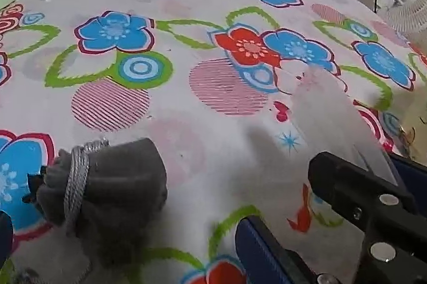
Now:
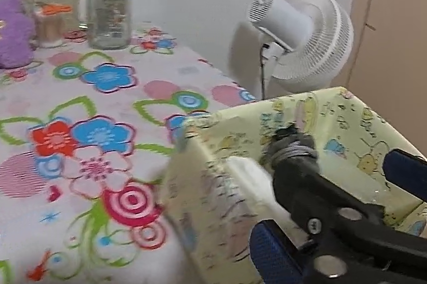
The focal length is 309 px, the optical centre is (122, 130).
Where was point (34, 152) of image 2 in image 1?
[231, 60]
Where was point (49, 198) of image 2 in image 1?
[278, 117]
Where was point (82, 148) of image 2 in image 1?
[286, 61]
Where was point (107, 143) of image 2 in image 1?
[310, 59]
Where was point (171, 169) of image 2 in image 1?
out of view
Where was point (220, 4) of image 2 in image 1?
out of view
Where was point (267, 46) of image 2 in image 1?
out of view
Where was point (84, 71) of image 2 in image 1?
out of view
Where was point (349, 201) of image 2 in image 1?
on the gripper
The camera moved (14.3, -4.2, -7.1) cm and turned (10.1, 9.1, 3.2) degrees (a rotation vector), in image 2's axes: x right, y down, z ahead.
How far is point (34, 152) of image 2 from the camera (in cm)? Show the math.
Same point in image 1: (231, 60)
Lens distortion: too large to triangulate
Depth ≈ 32.5 cm
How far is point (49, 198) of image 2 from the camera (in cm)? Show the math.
Same point in image 1: (278, 117)
Lens distortion: too large to triangulate
Depth ≈ 27.5 cm
